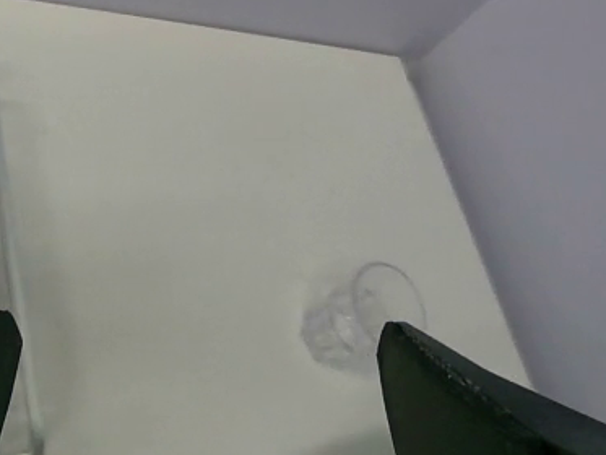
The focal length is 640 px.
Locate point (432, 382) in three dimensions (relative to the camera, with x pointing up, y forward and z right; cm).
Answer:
(-2.8, 11.5, 2.3)

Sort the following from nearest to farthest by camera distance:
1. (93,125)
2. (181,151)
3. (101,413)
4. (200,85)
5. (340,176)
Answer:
(101,413), (93,125), (181,151), (200,85), (340,176)

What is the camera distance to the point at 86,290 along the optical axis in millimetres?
495

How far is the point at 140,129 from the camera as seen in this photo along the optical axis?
0.593 m

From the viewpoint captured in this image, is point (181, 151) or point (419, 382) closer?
point (419, 382)

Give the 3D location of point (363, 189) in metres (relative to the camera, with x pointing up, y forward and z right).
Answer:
(0.043, 0.745, 0.067)

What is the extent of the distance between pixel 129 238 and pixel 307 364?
203 mm

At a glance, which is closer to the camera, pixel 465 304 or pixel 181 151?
pixel 181 151

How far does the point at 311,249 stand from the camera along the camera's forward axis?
0.659 metres

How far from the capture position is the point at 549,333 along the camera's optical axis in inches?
31.95

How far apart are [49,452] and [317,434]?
0.240 metres

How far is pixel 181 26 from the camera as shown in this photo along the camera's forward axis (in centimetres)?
68.2

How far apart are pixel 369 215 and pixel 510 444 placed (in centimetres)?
65.2

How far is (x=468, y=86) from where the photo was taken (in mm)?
884

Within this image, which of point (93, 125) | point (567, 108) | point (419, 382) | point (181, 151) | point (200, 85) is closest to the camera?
point (419, 382)

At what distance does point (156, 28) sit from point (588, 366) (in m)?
0.622

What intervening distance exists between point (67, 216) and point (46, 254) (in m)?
0.040

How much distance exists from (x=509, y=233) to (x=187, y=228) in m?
0.454

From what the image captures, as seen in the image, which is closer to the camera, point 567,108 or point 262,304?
point 262,304

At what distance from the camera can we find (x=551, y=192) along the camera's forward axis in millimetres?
805

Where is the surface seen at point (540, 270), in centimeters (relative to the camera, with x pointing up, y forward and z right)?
(-5.4, 82.0, 28.9)

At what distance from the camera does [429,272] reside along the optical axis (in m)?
0.755

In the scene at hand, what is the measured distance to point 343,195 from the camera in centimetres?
72.1
